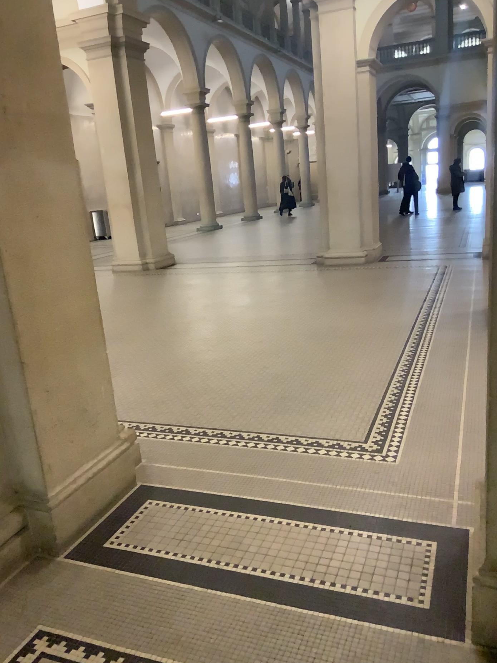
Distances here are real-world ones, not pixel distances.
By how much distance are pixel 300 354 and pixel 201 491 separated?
214cm

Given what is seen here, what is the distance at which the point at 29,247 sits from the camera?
91.4 inches

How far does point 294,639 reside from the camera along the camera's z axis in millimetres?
1904

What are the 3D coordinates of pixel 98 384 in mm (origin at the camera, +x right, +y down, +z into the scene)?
(-738, 262, 2809)

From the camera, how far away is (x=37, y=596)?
7.24ft

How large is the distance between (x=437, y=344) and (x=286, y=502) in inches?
102

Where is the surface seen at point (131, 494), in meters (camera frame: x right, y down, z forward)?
(-0.60, 0.84, 2.92)

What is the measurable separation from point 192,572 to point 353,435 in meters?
1.42

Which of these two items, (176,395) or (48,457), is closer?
(48,457)

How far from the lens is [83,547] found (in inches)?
97.9

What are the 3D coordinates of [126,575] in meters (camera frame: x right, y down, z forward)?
(-0.49, 0.98, 2.29)

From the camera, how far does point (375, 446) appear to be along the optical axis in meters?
3.20

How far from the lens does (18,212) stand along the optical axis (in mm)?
2271

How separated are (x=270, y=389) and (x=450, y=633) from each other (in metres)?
2.43

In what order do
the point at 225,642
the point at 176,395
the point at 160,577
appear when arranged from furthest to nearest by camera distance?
the point at 176,395
the point at 160,577
the point at 225,642

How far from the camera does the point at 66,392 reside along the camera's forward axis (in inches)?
101

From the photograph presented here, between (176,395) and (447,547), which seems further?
(176,395)

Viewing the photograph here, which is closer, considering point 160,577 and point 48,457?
point 160,577

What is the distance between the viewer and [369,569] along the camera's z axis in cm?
220

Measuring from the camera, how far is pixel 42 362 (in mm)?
2416

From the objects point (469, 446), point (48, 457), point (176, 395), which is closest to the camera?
point (48, 457)

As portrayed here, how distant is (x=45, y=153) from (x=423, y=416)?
257 centimetres

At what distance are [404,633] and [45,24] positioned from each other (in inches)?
106
